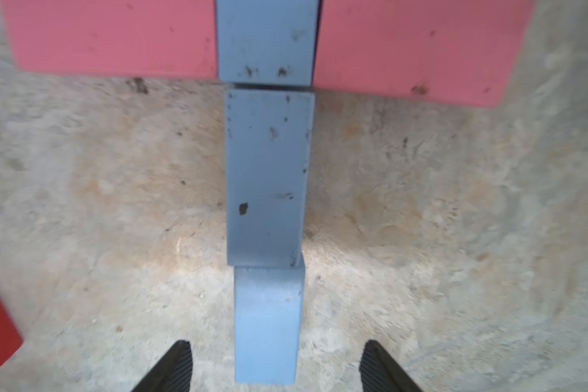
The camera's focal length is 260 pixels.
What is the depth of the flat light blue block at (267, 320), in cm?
10.9
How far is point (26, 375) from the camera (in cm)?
14.1
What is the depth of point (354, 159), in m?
0.105
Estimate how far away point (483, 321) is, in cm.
13.3
